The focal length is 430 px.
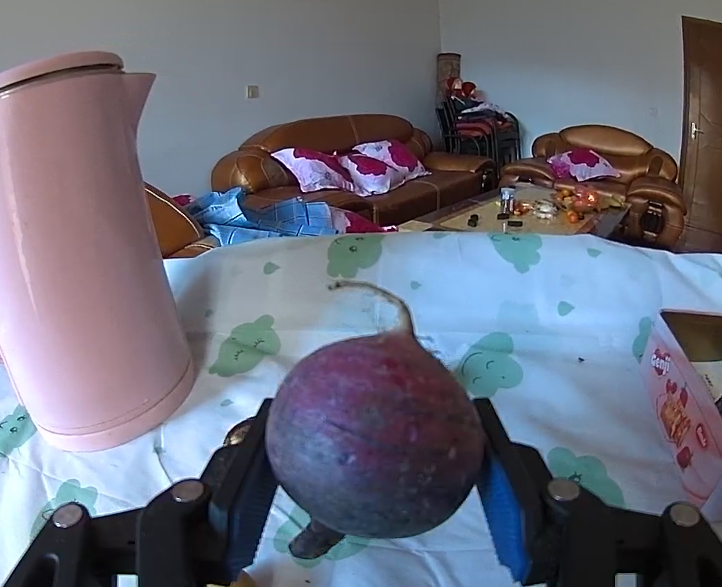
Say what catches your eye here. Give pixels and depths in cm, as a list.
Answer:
- dark purple round fruit [373, 444]: 7.7 cm

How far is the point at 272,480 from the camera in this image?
0.310 ft

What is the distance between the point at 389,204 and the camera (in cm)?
241.8

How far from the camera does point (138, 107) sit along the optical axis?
0.22 m

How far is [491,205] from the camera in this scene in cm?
199.5

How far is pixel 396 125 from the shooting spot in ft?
11.24

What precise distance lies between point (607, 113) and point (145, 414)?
4430 millimetres

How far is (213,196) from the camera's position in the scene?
1.39 meters

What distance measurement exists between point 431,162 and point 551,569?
3.58 metres

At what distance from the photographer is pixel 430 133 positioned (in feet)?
13.74

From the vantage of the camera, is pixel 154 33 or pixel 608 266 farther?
pixel 154 33

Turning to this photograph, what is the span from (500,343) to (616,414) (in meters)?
0.10

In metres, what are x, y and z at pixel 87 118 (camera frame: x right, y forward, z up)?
(-0.148, 0.181, 0.094)

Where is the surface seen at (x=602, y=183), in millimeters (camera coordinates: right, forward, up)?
(1872, 2856, 864)

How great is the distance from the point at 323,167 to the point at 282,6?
1.47 meters

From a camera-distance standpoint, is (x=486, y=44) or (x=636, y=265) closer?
(x=636, y=265)

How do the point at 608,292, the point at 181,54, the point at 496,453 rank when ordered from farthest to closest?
the point at 181,54 → the point at 608,292 → the point at 496,453

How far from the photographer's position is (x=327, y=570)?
0.16 m
